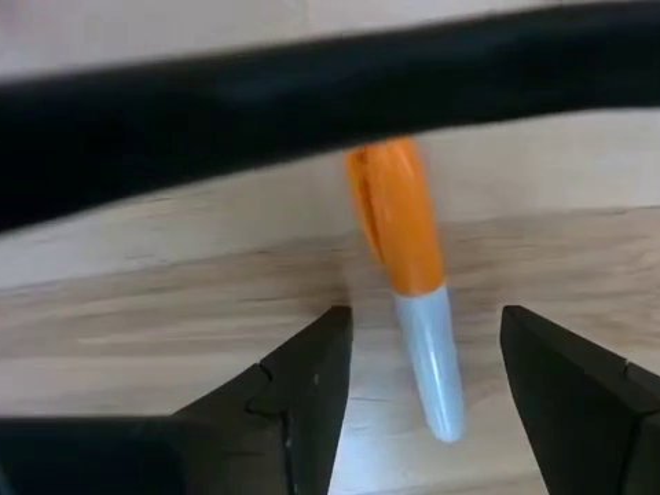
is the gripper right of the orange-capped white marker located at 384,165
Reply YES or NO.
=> YES.
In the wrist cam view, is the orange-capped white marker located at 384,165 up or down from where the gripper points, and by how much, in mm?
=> 42 up
